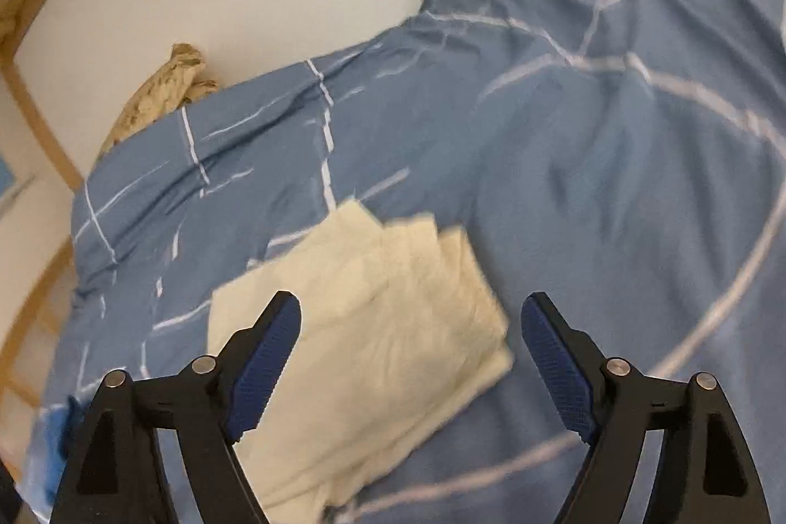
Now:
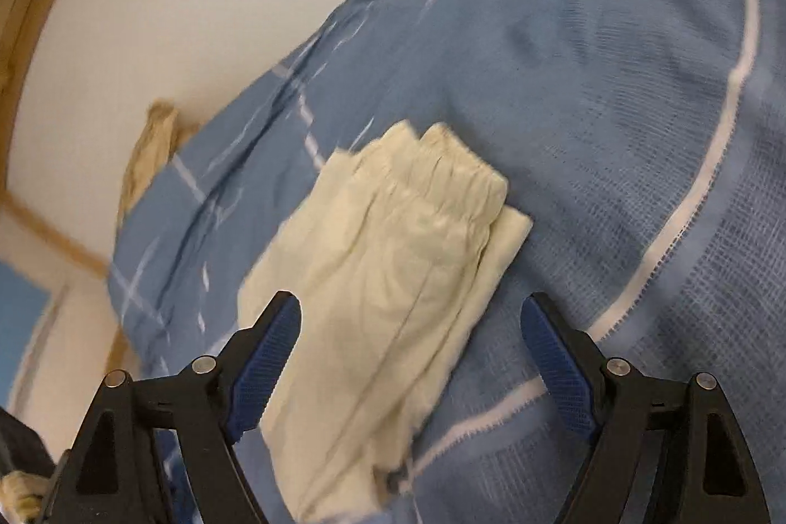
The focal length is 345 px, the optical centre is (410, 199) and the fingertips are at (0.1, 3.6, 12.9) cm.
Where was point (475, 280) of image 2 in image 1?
[453, 394]
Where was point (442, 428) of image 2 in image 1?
[391, 488]
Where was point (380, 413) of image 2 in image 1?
[345, 463]
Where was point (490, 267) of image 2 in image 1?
[468, 389]
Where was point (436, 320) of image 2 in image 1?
[414, 410]
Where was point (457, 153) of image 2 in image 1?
[470, 280]
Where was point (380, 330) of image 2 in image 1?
[365, 401]
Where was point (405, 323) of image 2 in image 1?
[386, 403]
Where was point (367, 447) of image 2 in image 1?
[326, 483]
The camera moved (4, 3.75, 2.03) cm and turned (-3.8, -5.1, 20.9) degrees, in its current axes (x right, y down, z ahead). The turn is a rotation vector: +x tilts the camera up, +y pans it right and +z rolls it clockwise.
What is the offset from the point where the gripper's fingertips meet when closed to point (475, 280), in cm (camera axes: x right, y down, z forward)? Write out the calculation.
Match in image 1: (453, 394)
Lens distortion: too large to triangulate
Estimated depth ≈ 13.0 cm
Right of the camera ≈ 2.5 cm
Down from the camera ≈ 3.2 cm
Offset = (right, down, depth) - fingertips = (2.5, 3.2, 13.0) - (0.1, 3.6, 12.9) = (2.4, -0.4, 0.1) cm
Would the fingertips close on that exact spot? maybe
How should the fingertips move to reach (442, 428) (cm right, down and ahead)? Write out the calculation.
Match in image 1: (391, 488)
Lens distortion: too large to triangulate
Estimated depth ≈ 11.5 cm
Right of the camera ≈ 1.2 cm
Down from the camera ≈ 9.1 cm
Offset = (right, down, depth) - fingertips = (1.2, 9.1, 11.5) - (0.1, 3.6, 12.9) = (1.1, 5.5, -1.4) cm
Would the fingertips close on that exact spot? no
